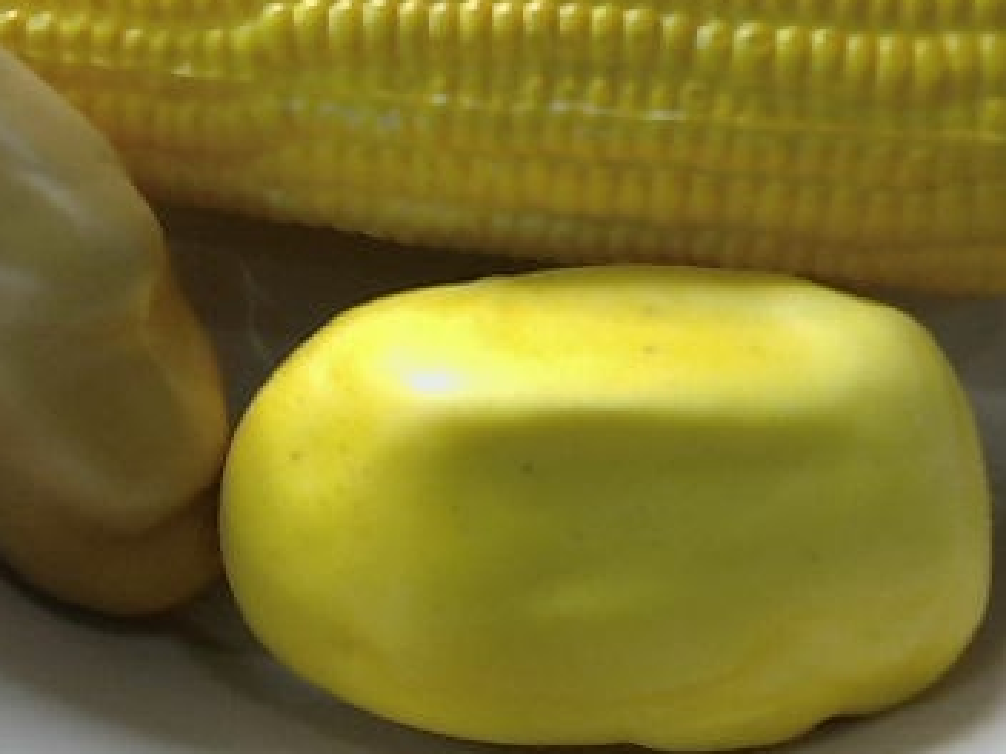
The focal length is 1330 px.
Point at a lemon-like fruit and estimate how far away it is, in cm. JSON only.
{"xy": [664, 509], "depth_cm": 14.0}
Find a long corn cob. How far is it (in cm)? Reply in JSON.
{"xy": [555, 67], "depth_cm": 15.4}
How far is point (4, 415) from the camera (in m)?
0.147
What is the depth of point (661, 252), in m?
0.163
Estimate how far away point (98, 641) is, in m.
0.166
